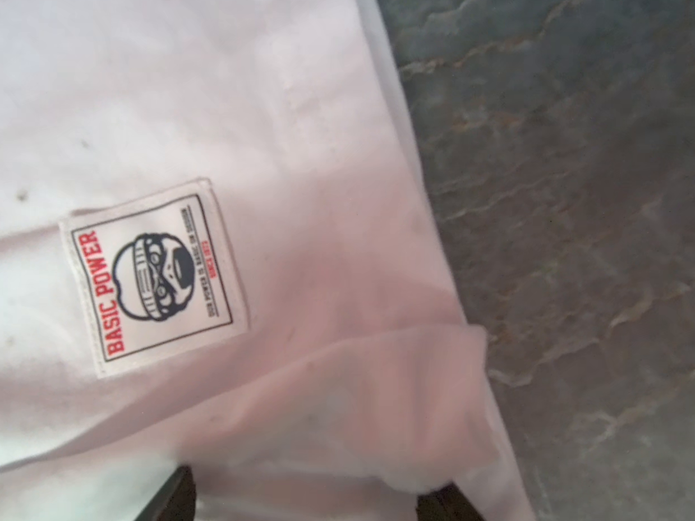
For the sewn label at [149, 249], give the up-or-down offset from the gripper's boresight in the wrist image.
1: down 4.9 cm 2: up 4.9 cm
2
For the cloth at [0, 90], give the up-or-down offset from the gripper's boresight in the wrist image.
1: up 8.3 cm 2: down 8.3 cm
1
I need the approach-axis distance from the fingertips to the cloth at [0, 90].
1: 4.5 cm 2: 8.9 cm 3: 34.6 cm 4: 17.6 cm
1
